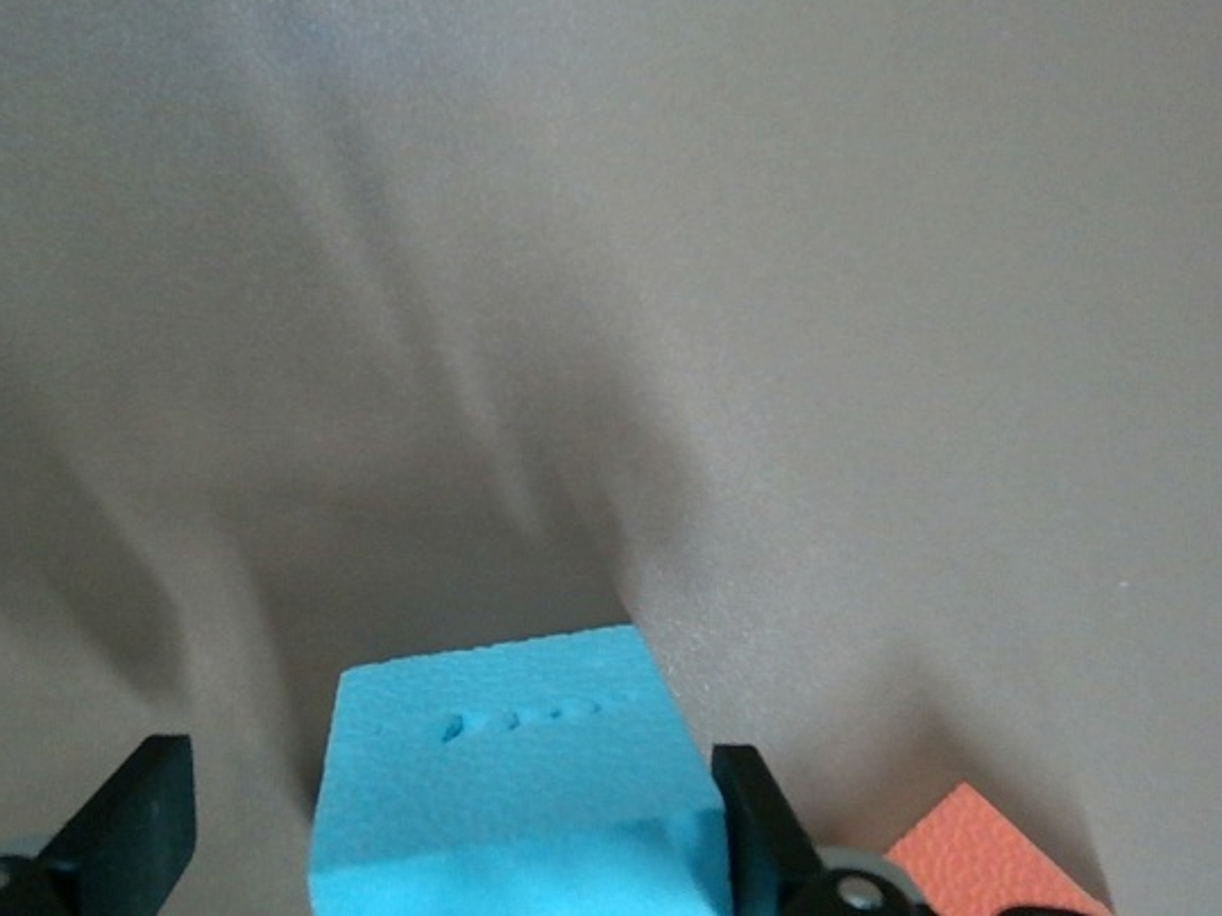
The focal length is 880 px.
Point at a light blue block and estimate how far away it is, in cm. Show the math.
Position in the image: (518, 819)
Opposite edges: (315, 825), (720, 804)
Span in pixels = sqrt((720 - 315)^2 + (825 - 804)^2) = 406 px
Real span: about 5.8 cm
Distance from the camera = focal length * real span / span in pixels = 880 * 5.8 / 406 = 12.6 cm
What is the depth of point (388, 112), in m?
0.150
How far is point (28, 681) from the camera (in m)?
0.167
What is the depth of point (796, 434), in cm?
17.1
